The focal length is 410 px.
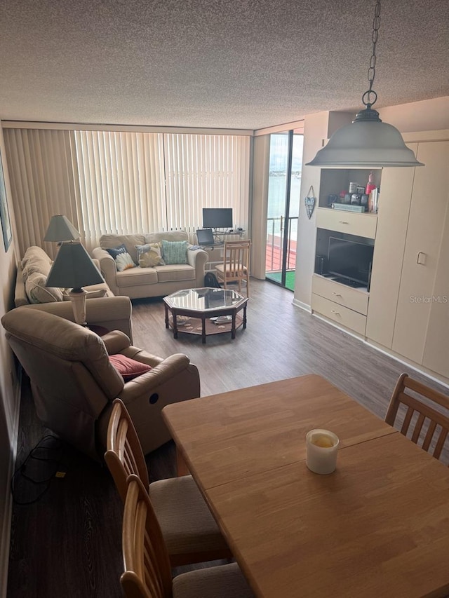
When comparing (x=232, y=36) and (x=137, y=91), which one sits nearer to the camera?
(x=232, y=36)

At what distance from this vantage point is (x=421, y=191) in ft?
12.1

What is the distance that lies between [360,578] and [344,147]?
1.48 metres

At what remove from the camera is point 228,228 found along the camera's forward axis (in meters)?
7.24

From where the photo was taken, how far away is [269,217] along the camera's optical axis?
6.95 meters

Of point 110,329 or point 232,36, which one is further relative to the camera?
point 110,329

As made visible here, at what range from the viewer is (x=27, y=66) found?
2.69m

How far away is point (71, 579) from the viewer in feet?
6.20

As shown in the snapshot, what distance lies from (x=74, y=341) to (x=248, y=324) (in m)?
3.25

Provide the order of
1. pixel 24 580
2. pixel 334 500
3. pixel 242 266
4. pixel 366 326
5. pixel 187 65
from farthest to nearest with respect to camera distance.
pixel 242 266 > pixel 366 326 > pixel 187 65 > pixel 24 580 > pixel 334 500

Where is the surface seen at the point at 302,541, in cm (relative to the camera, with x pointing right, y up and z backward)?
(23, -70, -120)

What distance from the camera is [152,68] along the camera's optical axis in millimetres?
2744

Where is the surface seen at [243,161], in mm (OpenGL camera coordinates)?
(317, 2344, -7043)

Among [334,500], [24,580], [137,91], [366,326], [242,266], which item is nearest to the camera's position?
[334,500]

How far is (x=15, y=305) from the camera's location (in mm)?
3668

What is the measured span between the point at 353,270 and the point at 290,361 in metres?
1.43

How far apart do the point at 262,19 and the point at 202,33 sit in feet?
1.15

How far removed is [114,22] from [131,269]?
4268mm

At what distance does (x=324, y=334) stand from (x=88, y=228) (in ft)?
12.8

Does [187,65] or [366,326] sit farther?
[366,326]

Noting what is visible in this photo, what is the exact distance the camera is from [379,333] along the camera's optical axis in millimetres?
4367

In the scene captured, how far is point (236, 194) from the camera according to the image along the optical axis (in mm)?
7219

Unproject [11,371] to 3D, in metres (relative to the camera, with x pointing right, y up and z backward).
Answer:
(-1.65, -0.56, -3.21)
